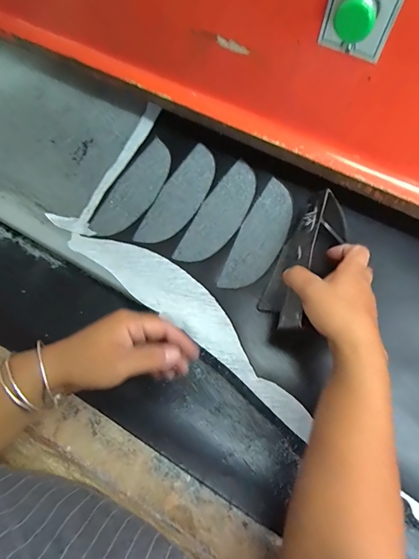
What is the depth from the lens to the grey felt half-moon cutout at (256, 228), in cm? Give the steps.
Opposite edges: (283, 184), (230, 289)
Real size across the line of sight ≈ 16.2 cm
Size in pixels = √((283 − 230)² + (289 − 184)²) = 118 px
Focal length ≈ 370 px
Distance = focal length × real size ÷ size in pixels = 370 × 16.2 ÷ 118 = 50.8 cm
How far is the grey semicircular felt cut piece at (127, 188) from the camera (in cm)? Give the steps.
Opposite edges: (164, 144), (99, 236)
Real size across the line of sight ≈ 16.3 cm
Size in pixels = √((164 − 99)² + (236 − 144)²) = 113 px
Distance = focal length × real size ÷ size in pixels = 370 × 16.3 ÷ 113 = 53.4 cm
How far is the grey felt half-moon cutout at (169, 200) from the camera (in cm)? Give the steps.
Opposite edges: (209, 150), (148, 244)
Real size across the line of sight ≈ 16.0 cm
Size in pixels = √((209 − 148)² + (244 − 150)²) = 112 px
Distance = focal length × real size ÷ size in pixels = 370 × 16.0 ÷ 112 = 52.9 cm
